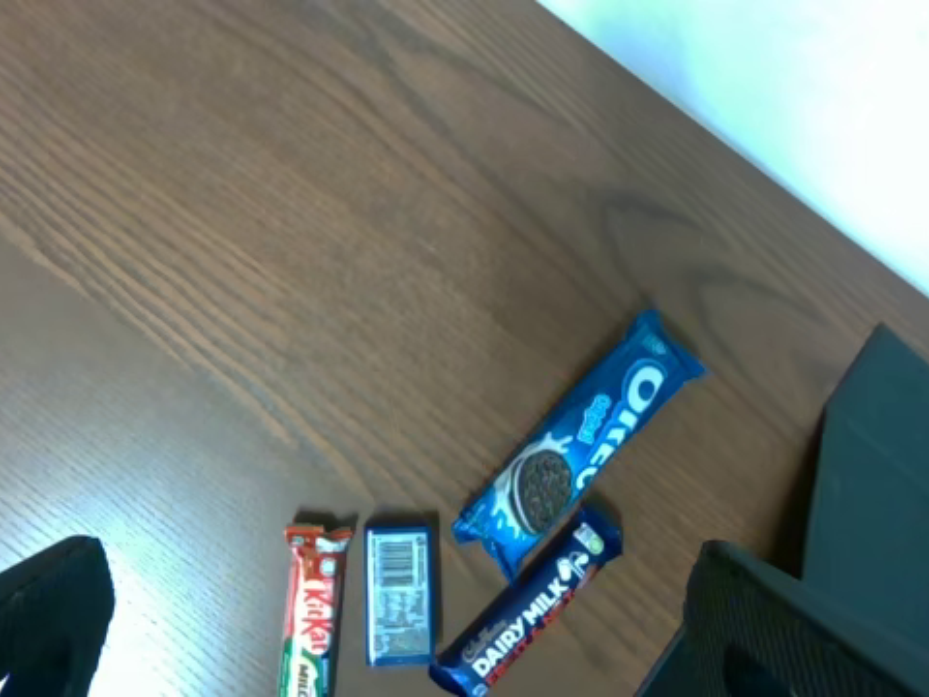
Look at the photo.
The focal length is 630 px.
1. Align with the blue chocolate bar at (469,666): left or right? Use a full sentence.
To reach the blue chocolate bar at (469,666), the hand has to go right.
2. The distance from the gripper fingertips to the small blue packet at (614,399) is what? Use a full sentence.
From the end effector fingertips to the small blue packet at (614,399) it is 0.310 meters.
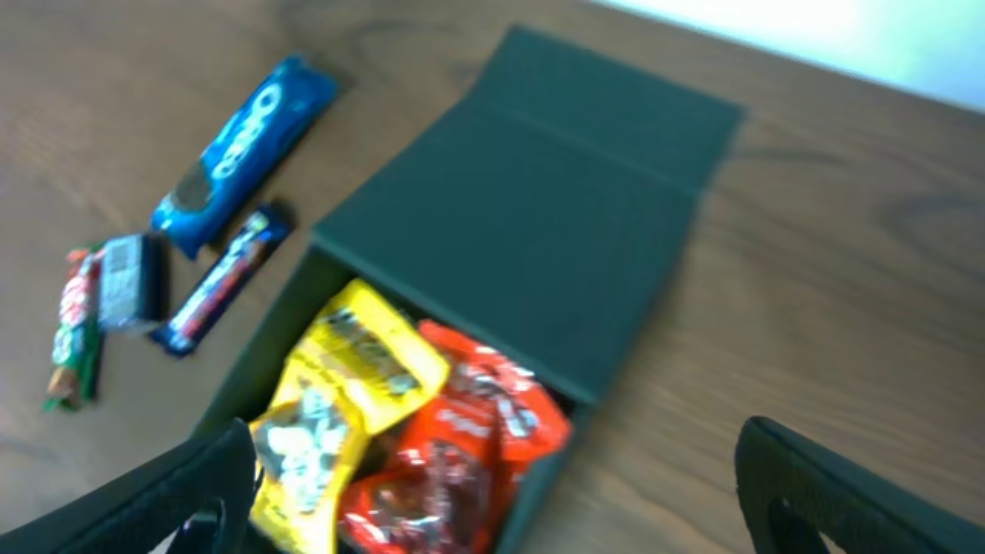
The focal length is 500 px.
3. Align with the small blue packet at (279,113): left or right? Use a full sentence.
To reach the small blue packet at (279,113), the hand has to go left.
